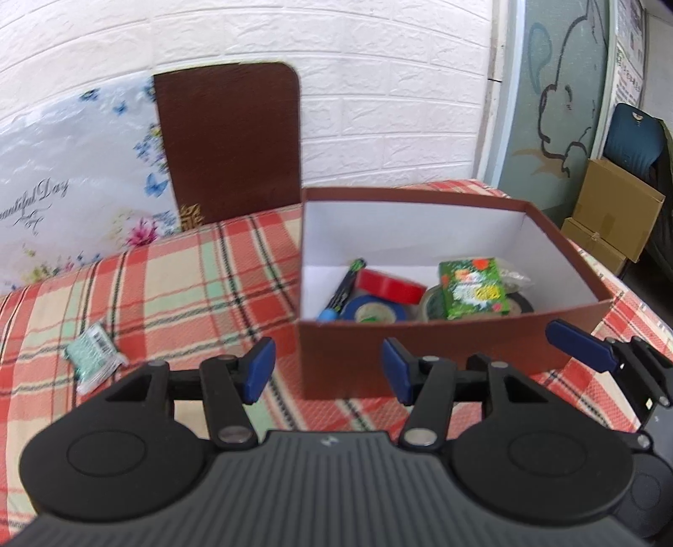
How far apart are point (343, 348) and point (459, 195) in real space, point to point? 23.3 cm
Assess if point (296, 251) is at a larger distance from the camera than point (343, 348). yes
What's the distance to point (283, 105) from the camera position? 41.0 cm
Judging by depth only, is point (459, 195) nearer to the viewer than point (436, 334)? no
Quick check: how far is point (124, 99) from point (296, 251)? 31.4 cm
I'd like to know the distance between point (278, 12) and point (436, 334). 46.0 cm
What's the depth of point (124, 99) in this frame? 29.6 cm
